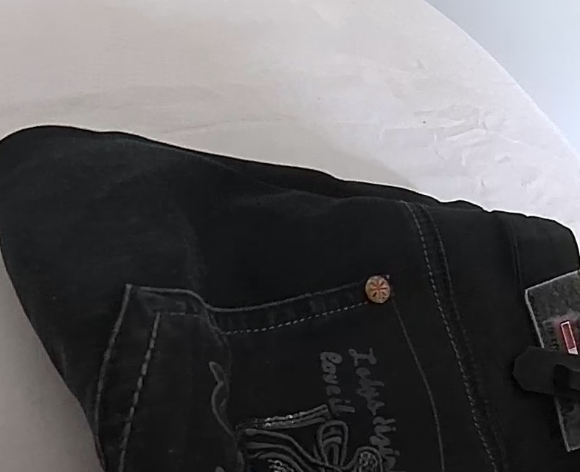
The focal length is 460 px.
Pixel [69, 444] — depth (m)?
Approx. 0.126 m
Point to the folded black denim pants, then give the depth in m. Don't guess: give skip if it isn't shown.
[260, 298], 0.158 m
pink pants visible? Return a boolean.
False
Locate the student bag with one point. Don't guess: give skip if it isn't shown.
skip
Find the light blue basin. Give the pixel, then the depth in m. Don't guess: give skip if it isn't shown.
skip
